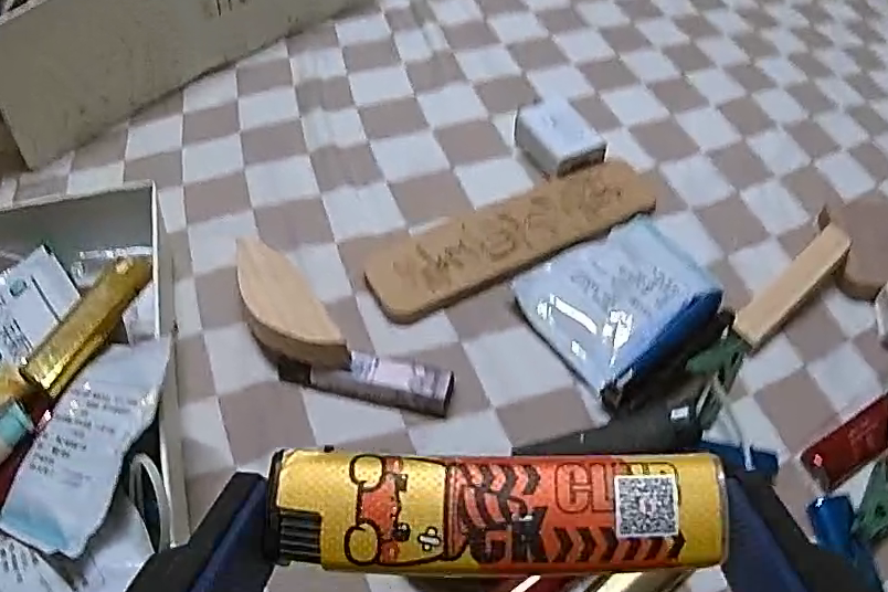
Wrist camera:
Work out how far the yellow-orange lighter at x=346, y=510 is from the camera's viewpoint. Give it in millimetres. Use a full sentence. In this image, the depth of the yellow-orange lighter at x=346, y=510 is roughly 105 millimetres.
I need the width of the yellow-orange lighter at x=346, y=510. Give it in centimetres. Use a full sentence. The width across the yellow-orange lighter at x=346, y=510 works out to 2.0 centimetres.
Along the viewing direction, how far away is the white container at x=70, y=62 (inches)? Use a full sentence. From the viewpoint of this photo, the white container at x=70, y=62 is 13.5 inches away.
